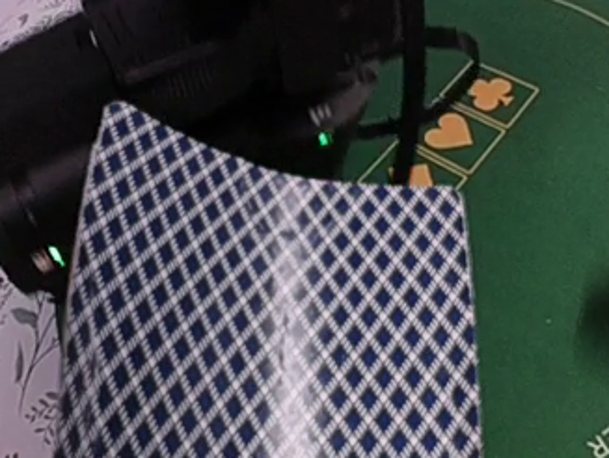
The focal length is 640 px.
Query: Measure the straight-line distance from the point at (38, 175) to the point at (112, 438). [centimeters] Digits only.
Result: 10.4
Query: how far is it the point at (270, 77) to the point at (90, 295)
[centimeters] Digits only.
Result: 9.6
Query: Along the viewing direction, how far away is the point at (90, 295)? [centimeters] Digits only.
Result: 7.4
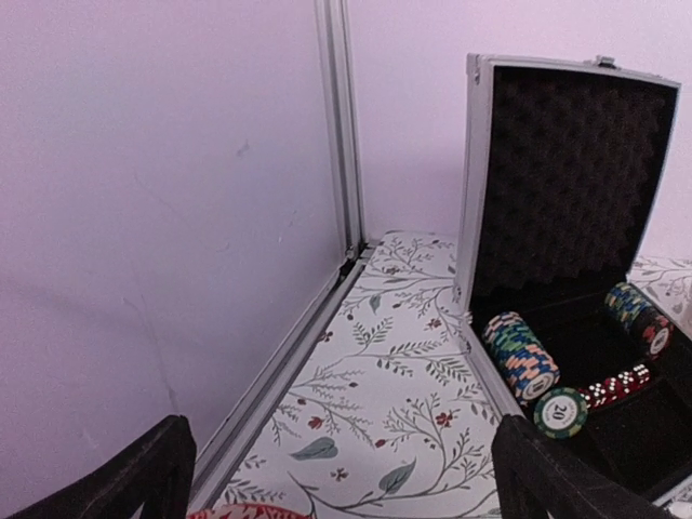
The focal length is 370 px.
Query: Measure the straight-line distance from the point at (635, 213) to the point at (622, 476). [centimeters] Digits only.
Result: 23.0
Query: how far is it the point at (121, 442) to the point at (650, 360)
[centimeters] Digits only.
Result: 42.4
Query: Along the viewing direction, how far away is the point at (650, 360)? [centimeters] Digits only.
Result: 23.3
